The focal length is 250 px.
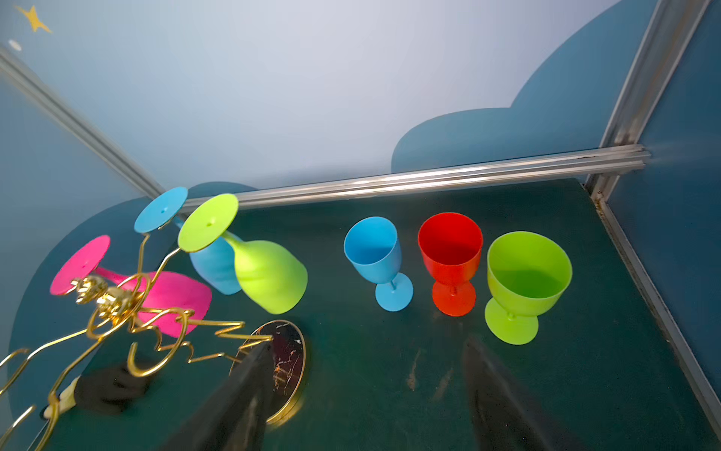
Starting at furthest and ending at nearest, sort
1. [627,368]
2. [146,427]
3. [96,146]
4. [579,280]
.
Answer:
[96,146] > [146,427] > [579,280] > [627,368]

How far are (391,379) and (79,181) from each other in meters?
0.916

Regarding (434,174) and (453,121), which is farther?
(434,174)

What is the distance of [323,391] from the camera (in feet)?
1.397

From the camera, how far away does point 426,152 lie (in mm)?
567

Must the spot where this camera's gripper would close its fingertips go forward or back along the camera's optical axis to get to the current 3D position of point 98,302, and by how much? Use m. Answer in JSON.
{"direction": "forward", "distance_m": 0.164}

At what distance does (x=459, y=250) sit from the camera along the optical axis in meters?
0.395

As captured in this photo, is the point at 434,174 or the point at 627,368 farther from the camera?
the point at 434,174

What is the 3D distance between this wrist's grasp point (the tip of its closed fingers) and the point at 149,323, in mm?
271

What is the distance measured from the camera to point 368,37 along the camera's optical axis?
0.425 meters

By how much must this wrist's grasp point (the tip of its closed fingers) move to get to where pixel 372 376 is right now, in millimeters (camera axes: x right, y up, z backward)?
(17, -212, -323)

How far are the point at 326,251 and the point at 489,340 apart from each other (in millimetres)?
373

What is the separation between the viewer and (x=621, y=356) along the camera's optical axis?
0.341m

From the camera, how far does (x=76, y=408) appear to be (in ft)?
1.816

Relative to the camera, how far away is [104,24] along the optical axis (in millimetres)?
486

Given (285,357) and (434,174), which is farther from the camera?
(434,174)

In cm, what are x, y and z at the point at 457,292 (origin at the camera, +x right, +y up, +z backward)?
(17.0, -14.4, -45.5)

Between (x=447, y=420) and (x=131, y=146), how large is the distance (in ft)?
3.176

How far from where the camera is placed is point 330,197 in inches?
25.65

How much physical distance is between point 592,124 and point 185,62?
79.4 centimetres

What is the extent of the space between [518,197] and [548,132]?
0.130 m

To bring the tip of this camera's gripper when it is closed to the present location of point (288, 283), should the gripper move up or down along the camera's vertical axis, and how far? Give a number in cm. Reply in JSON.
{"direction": "down", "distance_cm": 5.3}

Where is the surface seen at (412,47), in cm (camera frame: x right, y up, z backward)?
(8.3, 25.0, -42.6)

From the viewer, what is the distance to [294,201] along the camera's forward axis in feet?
2.251

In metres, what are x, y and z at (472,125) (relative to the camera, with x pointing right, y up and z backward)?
(0.218, 0.150, -0.504)

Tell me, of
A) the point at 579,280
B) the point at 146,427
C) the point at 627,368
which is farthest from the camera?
the point at 146,427

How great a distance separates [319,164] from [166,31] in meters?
0.374
